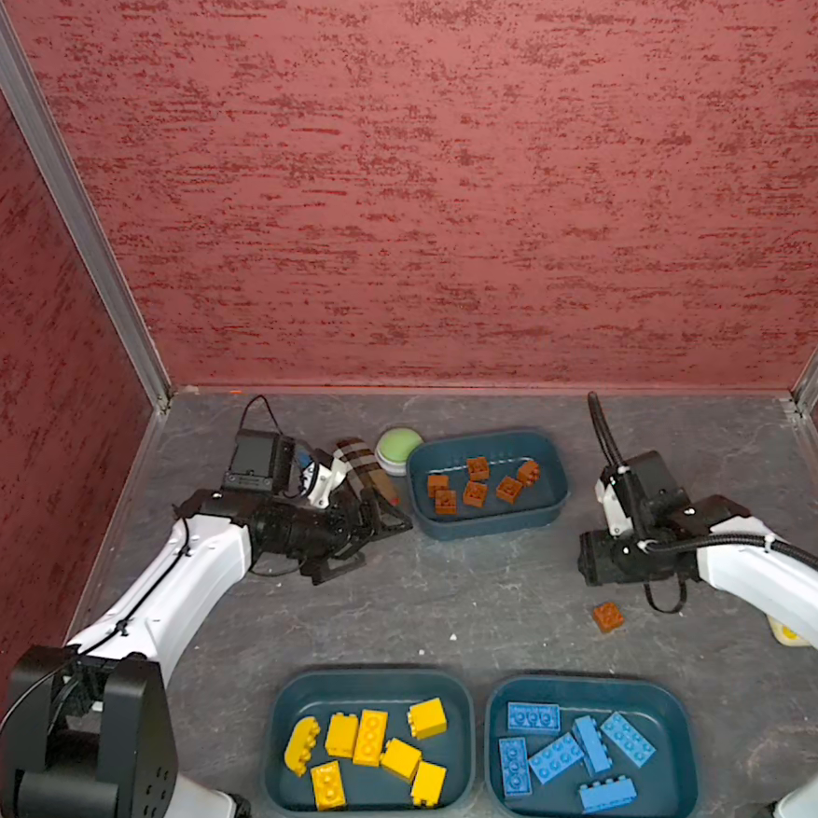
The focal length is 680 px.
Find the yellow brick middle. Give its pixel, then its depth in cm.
(400, 759), 80.9 cm
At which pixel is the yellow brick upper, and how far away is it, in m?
(326, 779), 0.805 m
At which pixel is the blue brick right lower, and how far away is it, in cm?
(618, 727), 85.3 cm
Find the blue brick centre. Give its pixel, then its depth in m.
(562, 754), 0.818 m
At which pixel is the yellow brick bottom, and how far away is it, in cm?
(427, 786), 78.5 cm
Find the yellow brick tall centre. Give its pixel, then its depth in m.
(374, 723), 0.852 m
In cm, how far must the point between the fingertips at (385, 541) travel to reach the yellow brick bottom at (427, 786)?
29.1
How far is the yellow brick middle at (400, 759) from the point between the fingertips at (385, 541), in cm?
26.1
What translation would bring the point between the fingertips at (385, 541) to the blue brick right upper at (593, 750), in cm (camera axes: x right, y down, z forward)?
25.5, 24.7, -4.1
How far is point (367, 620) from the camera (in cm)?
95.6
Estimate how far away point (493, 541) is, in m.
1.043
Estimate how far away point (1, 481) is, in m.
0.839
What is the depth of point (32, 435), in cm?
90.7
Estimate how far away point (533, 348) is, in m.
1.210
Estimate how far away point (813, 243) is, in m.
1.053
